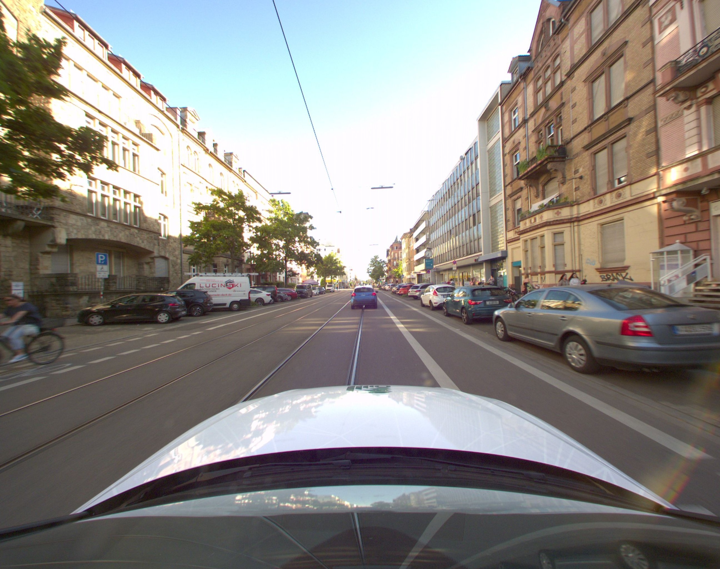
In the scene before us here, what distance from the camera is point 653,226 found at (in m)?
11.5

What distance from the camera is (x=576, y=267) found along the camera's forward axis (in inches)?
614

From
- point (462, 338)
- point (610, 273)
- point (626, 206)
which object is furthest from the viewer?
point (610, 273)

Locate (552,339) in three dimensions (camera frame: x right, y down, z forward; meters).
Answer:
(3.64, 1.08, 5.23)

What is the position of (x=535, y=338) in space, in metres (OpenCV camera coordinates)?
(3.64, 1.18, 5.76)

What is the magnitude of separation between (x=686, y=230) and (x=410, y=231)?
6675 centimetres

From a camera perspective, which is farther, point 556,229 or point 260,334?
point 556,229

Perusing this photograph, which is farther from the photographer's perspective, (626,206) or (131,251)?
(131,251)

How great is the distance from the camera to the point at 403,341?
23.0 ft

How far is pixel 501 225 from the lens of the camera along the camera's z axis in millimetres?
26351

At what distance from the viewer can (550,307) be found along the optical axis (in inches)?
210

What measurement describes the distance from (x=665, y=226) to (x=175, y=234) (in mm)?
32870

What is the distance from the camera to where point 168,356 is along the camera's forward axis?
20.4 feet

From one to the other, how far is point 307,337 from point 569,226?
16473 millimetres

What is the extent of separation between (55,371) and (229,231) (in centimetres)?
1556

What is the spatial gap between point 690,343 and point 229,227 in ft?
67.6

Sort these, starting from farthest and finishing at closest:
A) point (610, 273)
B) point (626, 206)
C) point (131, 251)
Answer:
point (131, 251) > point (610, 273) > point (626, 206)

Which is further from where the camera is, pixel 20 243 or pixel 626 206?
pixel 20 243

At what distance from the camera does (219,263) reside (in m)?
29.4

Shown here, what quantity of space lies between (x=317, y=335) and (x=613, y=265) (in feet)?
50.2

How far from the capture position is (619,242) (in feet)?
43.8

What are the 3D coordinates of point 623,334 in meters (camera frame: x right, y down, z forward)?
(3.68, 0.73, 3.84)

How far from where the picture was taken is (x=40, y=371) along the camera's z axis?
18.0 ft
